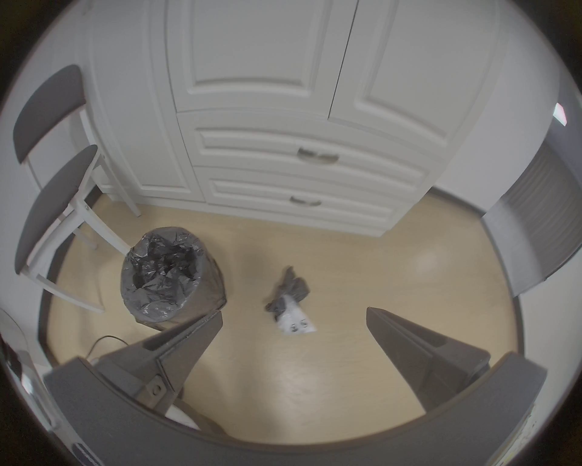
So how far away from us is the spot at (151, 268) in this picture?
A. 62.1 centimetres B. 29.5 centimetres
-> B
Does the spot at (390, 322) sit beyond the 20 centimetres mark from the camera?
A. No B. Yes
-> A
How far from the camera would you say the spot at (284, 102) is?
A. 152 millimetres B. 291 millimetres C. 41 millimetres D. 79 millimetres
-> B
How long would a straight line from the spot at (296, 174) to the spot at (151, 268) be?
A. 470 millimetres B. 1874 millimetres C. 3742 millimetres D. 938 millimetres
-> A
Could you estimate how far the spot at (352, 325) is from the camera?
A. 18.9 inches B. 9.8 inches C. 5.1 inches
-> A
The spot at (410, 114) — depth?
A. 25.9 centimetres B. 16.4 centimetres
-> A
